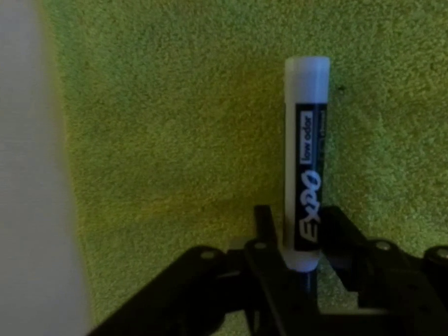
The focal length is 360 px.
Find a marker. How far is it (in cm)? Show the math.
Position in the image: (306, 143)
Edges: (298, 272), (307, 56)
Apparent span = √((307 − 298)² + (272 − 56)²) = 216 px
Real span ≈ 9.5 cm
Depth = focal length × real span ÷ apparent span = 360 × 9.5 ÷ 216 = 15.8 cm
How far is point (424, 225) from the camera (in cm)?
15.9
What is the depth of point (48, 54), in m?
0.205
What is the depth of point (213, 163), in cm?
18.5
